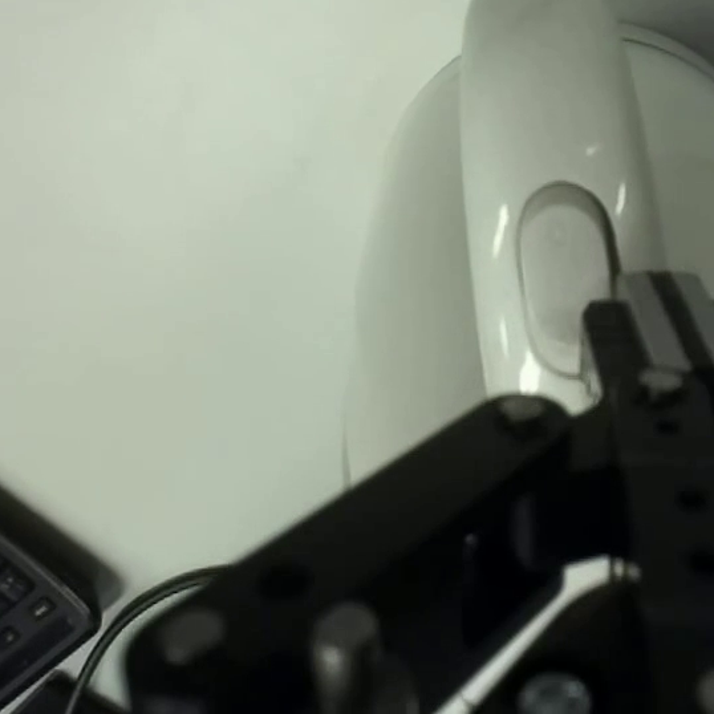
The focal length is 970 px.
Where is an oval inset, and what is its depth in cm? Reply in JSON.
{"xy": [559, 270], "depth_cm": 16.7}
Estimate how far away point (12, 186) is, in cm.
41.7
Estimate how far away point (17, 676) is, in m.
0.503
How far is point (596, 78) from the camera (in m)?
0.184
